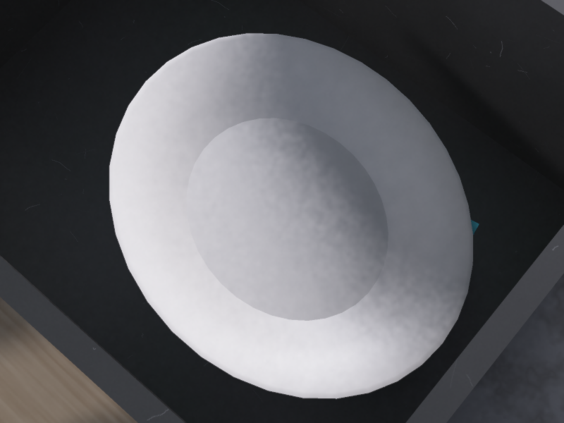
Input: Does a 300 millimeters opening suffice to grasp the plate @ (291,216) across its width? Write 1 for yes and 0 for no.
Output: 1
